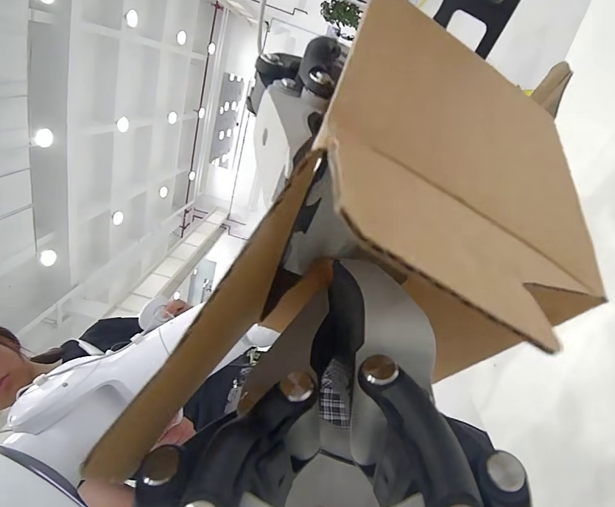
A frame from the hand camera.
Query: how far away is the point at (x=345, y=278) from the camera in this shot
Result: 11.0 cm
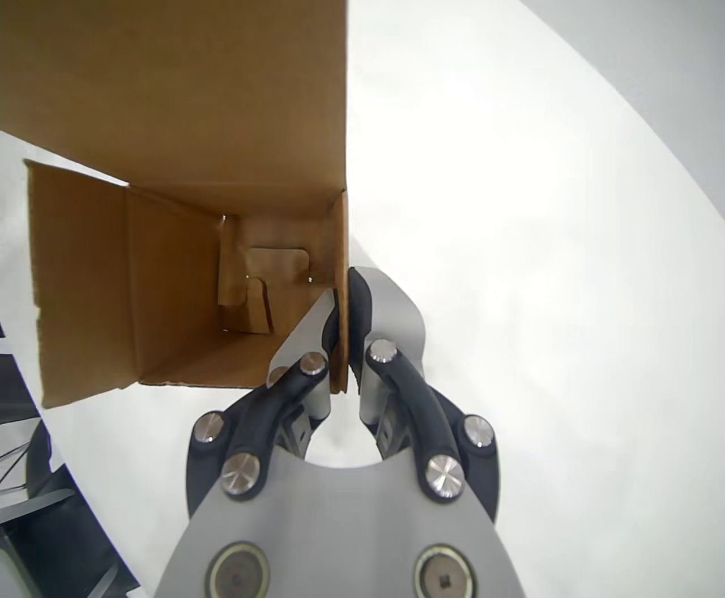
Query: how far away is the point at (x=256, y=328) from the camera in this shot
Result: 20.2 cm
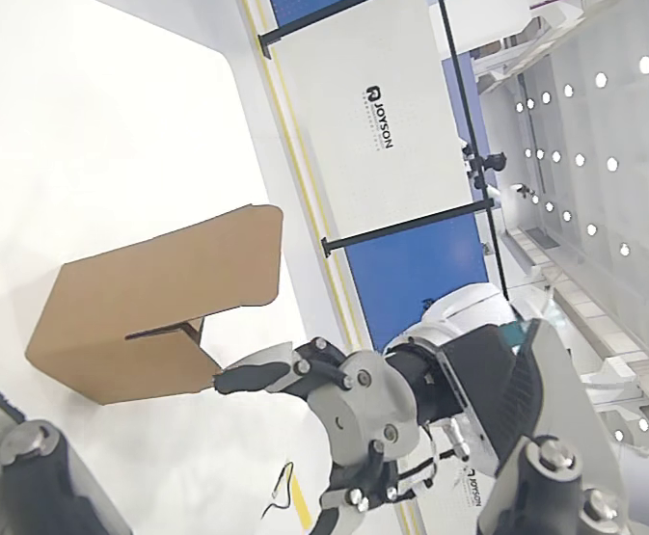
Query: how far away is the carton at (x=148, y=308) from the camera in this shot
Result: 26.7 cm
